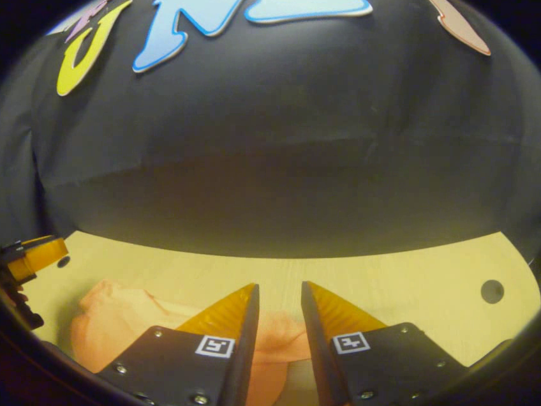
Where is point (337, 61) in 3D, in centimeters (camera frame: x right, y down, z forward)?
(7.1, -17.3, 16.1)

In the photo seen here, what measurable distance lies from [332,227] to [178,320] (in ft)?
0.796

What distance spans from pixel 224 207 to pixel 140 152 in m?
0.166

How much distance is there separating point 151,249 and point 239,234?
20.5cm

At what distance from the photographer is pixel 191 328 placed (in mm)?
77

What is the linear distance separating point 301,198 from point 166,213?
211mm

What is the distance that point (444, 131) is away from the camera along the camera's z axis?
6.56 inches

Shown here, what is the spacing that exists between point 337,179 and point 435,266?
0.694 feet

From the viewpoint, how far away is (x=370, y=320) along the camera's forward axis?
0.080m

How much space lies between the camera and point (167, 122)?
23.0cm

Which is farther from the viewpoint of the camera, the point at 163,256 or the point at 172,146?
the point at 163,256

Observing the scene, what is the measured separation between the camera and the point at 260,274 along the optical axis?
0.894 ft

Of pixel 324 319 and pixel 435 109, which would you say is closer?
pixel 324 319

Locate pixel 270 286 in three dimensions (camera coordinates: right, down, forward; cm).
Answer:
(-0.1, 12.5, 24.9)

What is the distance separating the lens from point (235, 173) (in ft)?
0.798

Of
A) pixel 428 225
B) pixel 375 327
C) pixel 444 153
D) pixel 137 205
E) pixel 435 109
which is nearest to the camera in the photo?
pixel 375 327

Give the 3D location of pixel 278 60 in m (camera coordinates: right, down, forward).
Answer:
(0.007, -0.177, 0.173)

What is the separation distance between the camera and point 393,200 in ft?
0.728

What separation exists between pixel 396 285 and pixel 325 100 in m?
0.266

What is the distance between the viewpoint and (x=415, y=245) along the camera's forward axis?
0.804ft

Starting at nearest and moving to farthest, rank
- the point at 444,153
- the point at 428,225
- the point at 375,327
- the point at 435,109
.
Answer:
the point at 375,327 < the point at 435,109 < the point at 444,153 < the point at 428,225

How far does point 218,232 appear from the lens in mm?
290

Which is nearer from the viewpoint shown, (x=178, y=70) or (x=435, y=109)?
(x=435, y=109)
